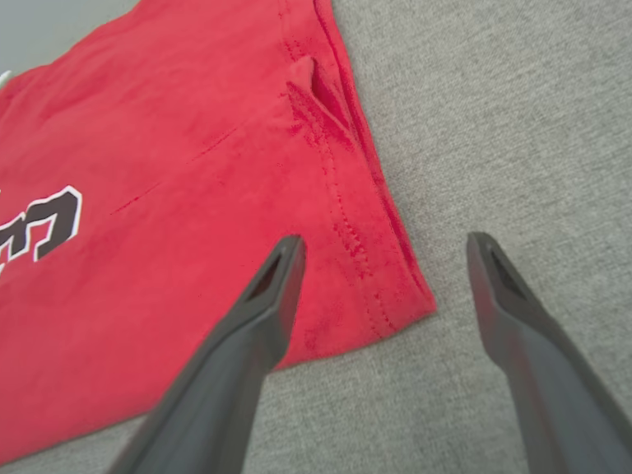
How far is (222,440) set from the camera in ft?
0.219

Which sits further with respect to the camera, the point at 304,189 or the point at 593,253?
the point at 304,189

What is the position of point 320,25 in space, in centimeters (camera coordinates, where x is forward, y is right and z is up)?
(16.5, 0.2, 8.8)

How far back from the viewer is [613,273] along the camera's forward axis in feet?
0.316

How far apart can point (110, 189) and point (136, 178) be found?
16mm

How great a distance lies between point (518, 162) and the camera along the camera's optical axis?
0.115 meters

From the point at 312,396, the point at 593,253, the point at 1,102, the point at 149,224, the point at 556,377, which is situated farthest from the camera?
the point at 1,102

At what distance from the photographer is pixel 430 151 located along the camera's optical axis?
12.9 cm

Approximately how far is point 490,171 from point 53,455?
19.4 cm

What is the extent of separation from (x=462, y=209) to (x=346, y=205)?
3.8cm

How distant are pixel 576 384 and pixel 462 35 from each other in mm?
123

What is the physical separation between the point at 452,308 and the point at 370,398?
0.035 m

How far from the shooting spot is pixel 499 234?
0.367ft

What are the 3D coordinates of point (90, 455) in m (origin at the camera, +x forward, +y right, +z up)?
(0.162, -0.082, -0.080)

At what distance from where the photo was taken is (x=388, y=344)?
0.120 m

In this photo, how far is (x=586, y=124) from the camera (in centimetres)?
10.8

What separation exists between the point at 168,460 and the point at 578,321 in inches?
3.75

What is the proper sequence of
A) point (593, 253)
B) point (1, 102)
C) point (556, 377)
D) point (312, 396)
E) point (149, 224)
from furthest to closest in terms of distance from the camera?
point (1, 102) → point (149, 224) → point (312, 396) → point (593, 253) → point (556, 377)

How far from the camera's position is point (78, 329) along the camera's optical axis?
0.179 meters

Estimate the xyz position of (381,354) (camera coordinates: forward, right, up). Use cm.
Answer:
(12.0, 1.9, -3.4)

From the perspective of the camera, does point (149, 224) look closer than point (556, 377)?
No

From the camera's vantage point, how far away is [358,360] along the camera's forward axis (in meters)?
0.123

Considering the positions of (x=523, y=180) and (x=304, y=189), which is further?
(x=304, y=189)
